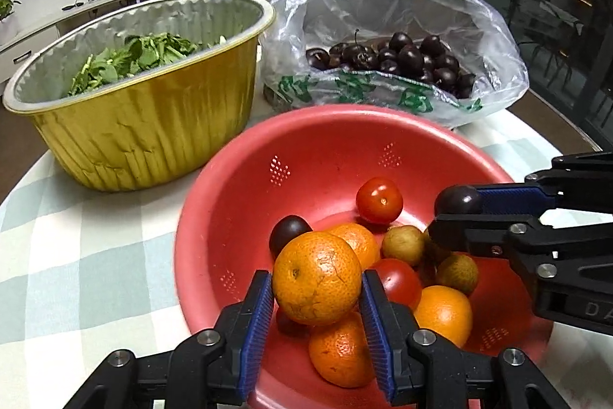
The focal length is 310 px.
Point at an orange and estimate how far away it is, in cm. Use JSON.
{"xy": [317, 272], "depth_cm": 10.6}
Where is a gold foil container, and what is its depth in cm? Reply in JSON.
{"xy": [141, 131], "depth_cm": 16.7}
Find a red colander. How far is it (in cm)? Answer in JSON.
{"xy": [303, 162], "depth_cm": 19.9}
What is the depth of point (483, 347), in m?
0.13
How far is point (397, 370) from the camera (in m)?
0.07
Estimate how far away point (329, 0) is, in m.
0.26
